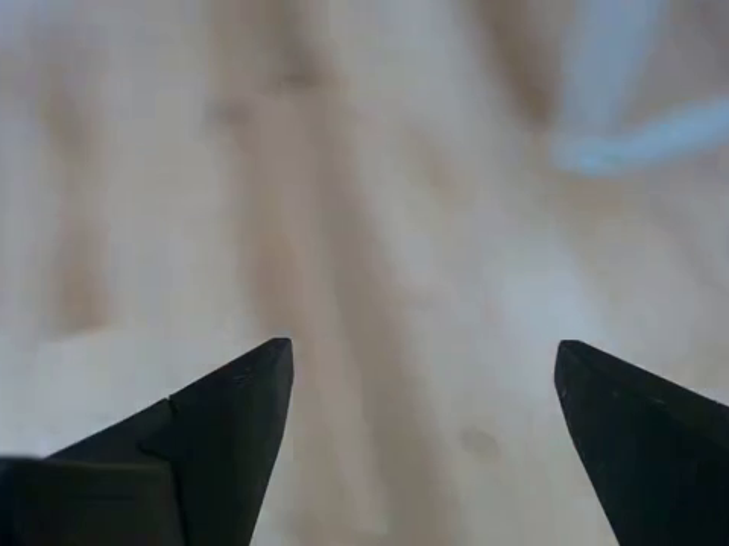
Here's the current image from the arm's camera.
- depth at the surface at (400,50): 31.6cm
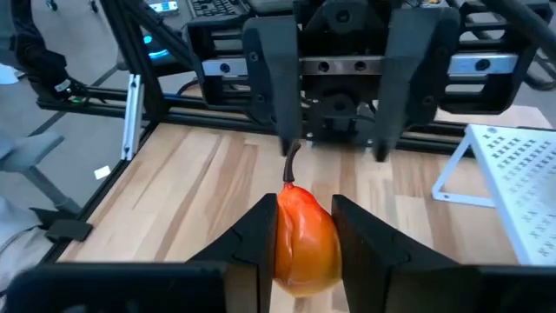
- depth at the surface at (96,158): 164.3cm
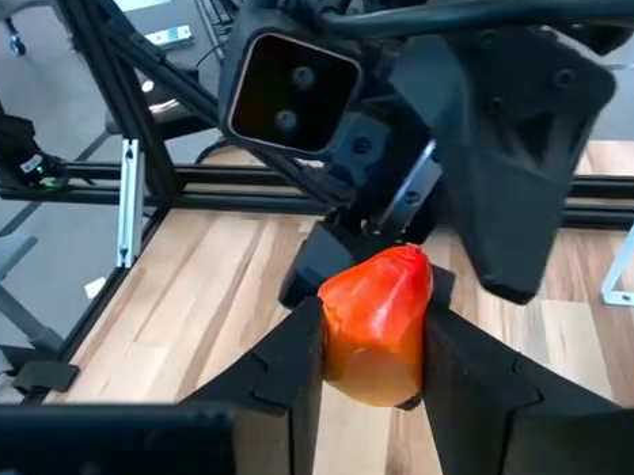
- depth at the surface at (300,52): 14.6cm
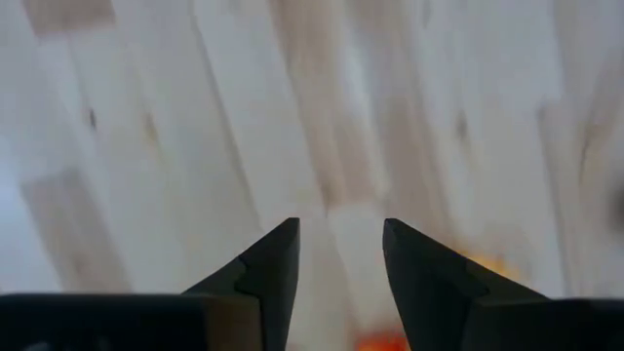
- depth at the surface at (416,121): 20.4cm
